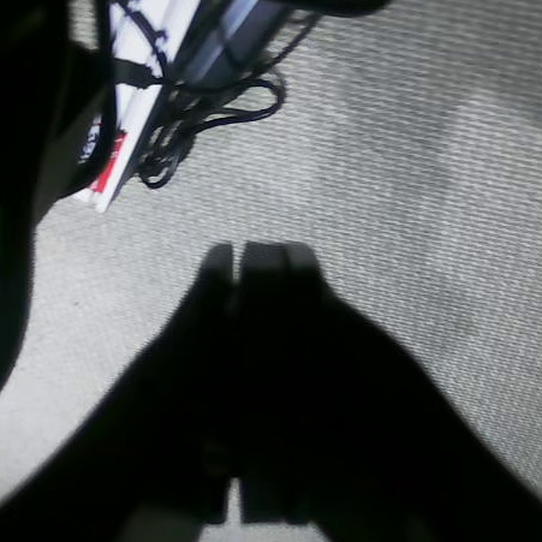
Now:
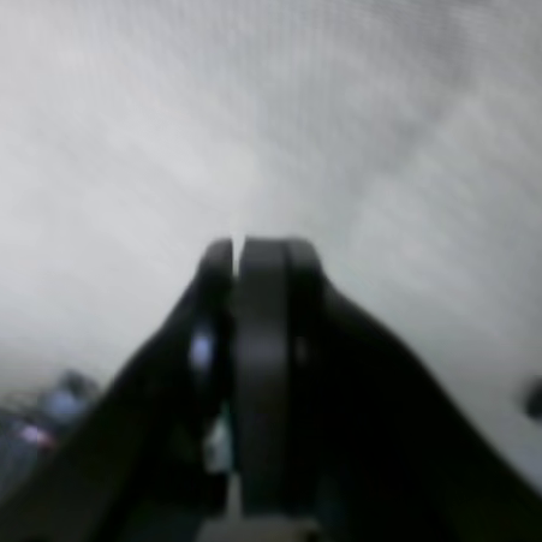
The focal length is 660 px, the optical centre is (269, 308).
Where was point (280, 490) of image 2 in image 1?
on the gripper
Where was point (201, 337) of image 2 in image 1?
on the gripper
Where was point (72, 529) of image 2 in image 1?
on the gripper
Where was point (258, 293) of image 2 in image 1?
on the gripper
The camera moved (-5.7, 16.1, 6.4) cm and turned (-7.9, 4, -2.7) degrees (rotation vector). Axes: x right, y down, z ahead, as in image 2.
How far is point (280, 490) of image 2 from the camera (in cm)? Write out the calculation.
In image 1: it moves with the camera, so can't triangulate
Depth by eye ≈ 9.8 cm
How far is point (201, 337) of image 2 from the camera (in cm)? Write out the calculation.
In image 1: it moves with the camera, so can't triangulate
Depth by eye ≈ 9.4 cm
